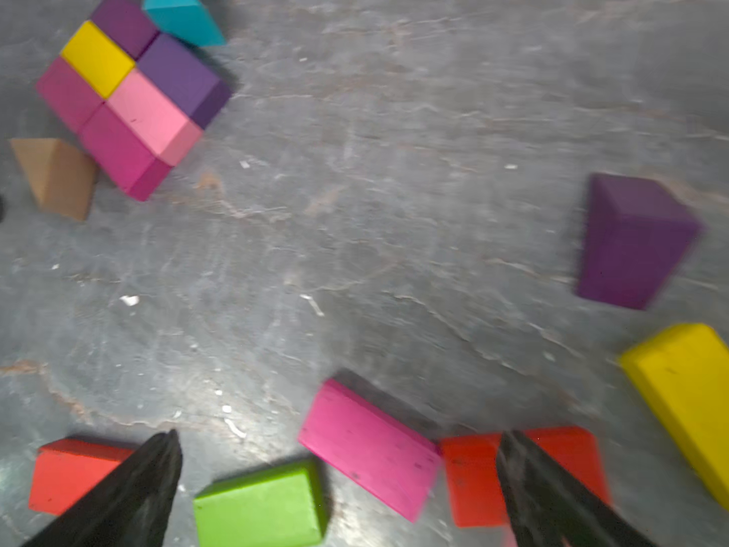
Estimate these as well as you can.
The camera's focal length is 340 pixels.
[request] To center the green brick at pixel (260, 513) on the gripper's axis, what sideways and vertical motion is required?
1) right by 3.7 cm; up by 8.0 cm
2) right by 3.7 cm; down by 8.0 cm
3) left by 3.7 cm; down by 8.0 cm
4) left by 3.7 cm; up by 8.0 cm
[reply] 3
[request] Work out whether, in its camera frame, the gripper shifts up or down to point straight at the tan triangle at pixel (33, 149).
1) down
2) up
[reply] 2
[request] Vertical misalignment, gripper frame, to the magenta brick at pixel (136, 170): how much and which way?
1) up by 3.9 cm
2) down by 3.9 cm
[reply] 1
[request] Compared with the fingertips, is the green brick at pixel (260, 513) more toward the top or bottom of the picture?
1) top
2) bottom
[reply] 2
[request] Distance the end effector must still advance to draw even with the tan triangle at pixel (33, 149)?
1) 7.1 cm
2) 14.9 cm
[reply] 2
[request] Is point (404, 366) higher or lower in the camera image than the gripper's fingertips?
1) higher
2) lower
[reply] 1
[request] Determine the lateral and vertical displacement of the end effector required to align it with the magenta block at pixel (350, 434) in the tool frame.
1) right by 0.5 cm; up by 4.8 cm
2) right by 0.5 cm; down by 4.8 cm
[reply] 2
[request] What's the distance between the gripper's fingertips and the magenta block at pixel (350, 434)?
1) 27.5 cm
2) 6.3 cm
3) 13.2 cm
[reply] 2
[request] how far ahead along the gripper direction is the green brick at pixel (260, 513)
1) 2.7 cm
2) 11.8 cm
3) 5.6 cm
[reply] 1
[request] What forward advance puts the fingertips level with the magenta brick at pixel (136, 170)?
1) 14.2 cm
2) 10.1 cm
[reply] 1
